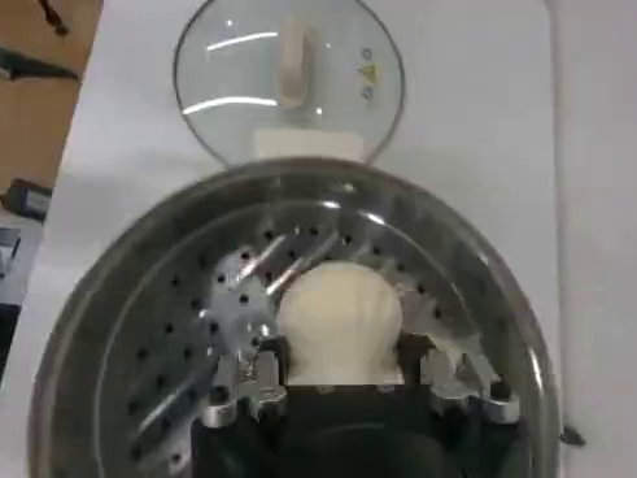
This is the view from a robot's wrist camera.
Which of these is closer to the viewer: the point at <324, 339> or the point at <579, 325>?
The point at <324, 339>.
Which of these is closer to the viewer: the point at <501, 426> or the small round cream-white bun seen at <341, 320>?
The point at <501, 426>.
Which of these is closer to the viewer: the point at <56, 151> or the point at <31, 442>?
The point at <31, 442>.
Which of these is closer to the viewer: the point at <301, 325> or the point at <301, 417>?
The point at <301, 417>.
